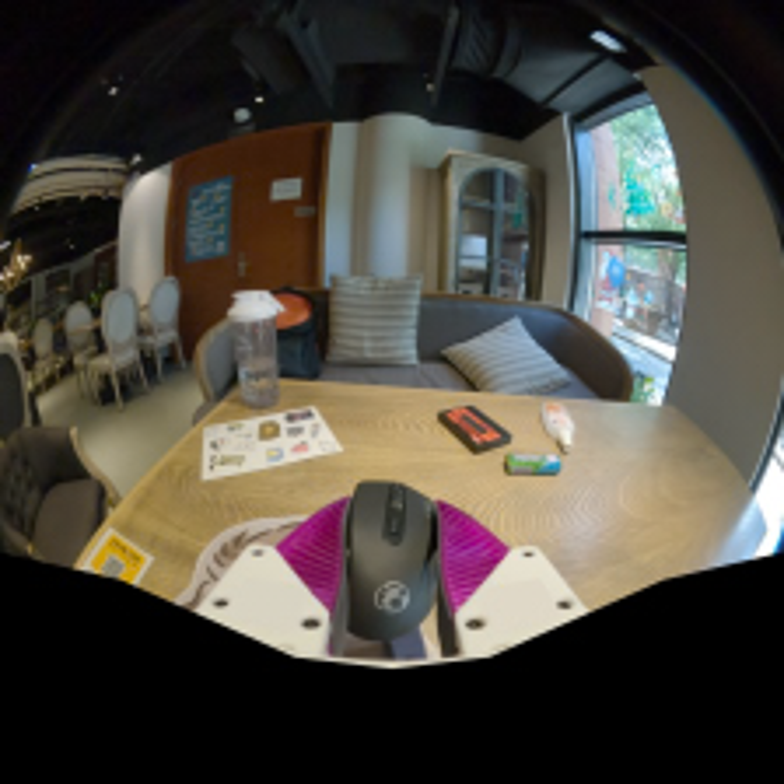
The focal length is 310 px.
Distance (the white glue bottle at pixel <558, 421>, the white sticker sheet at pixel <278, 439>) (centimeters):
49.5
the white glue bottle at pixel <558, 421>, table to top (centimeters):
2.5
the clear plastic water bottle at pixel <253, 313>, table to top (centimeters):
21.1
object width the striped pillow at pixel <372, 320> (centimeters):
39.4
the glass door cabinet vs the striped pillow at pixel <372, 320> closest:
striped pillow
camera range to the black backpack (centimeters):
127.8
